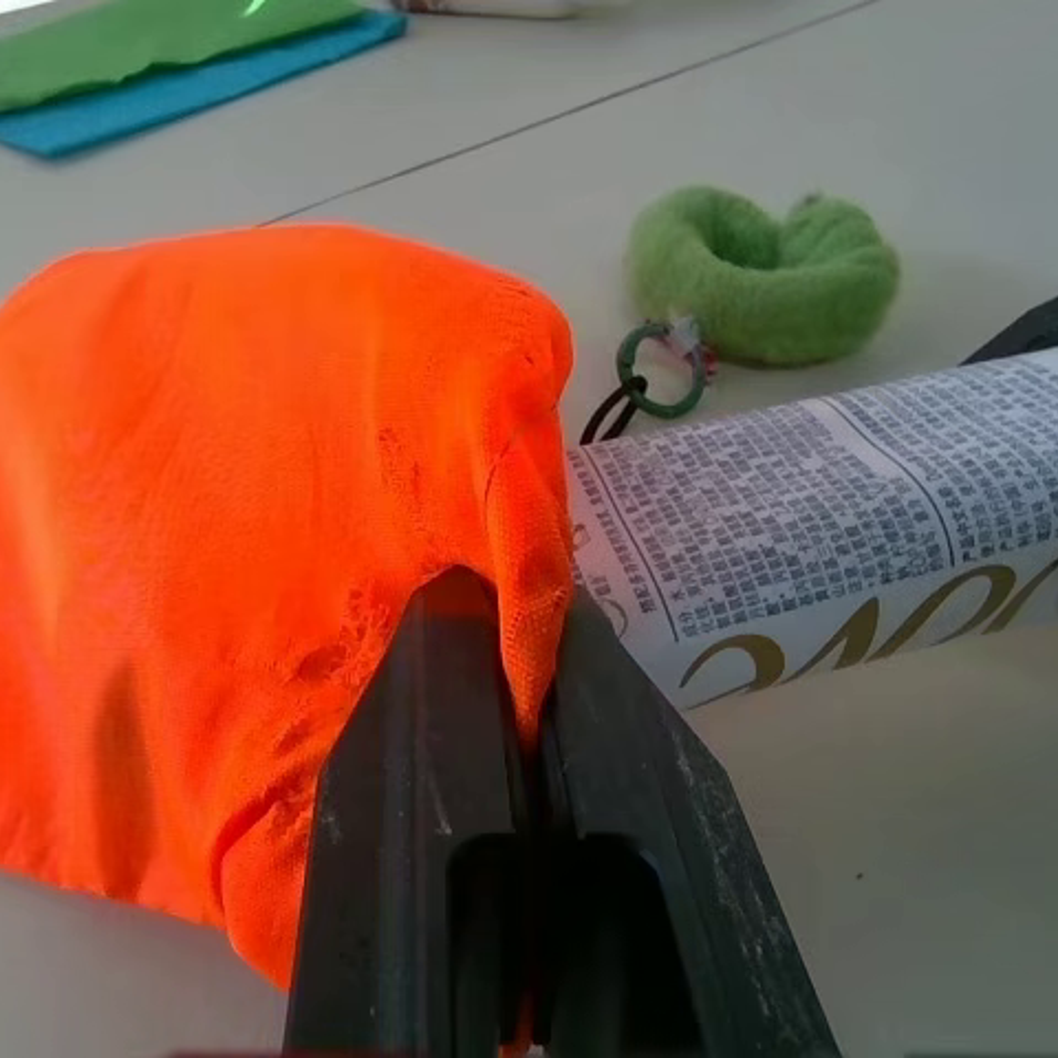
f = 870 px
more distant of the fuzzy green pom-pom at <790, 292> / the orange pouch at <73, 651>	fuzzy green pom-pom
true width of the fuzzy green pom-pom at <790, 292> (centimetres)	6
